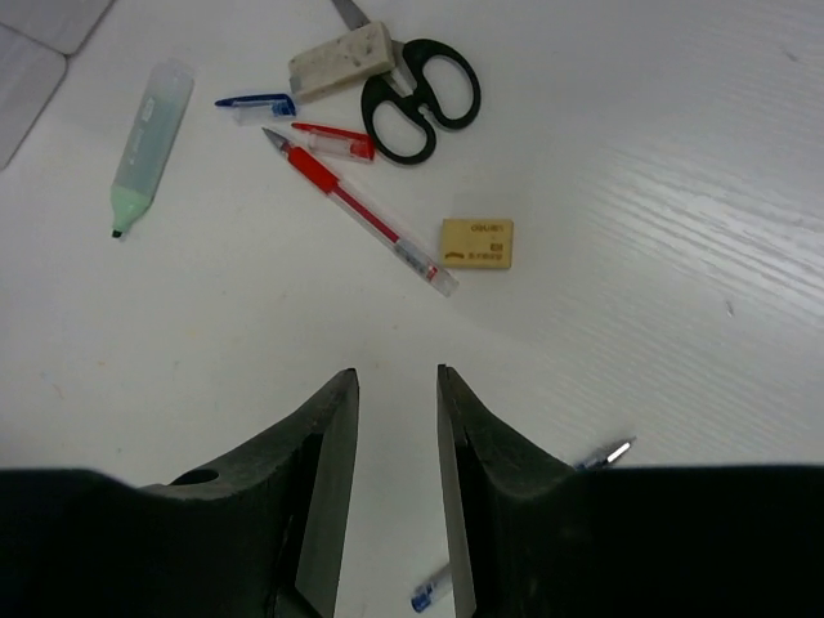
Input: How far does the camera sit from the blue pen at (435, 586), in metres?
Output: 0.253 metres
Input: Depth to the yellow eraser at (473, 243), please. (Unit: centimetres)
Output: 23.3 centimetres
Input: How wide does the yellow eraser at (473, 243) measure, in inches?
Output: 0.9 inches
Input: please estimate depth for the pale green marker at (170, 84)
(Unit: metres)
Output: 0.281 metres
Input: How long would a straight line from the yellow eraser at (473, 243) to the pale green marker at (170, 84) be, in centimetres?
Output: 19.5 centimetres
